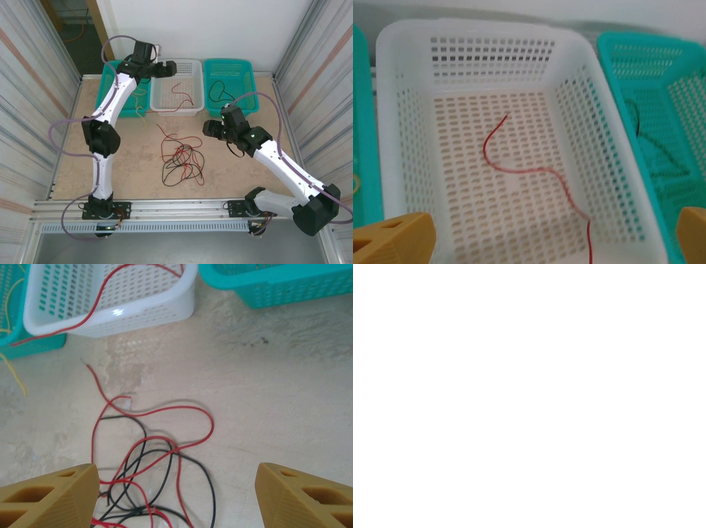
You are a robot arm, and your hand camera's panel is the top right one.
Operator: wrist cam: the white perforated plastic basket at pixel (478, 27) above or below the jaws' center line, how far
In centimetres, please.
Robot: 5.5 cm up.
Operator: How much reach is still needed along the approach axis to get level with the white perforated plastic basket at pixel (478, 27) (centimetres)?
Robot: ~25.0 cm.
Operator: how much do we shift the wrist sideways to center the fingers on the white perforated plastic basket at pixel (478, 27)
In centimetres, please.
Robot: 9.1 cm left.
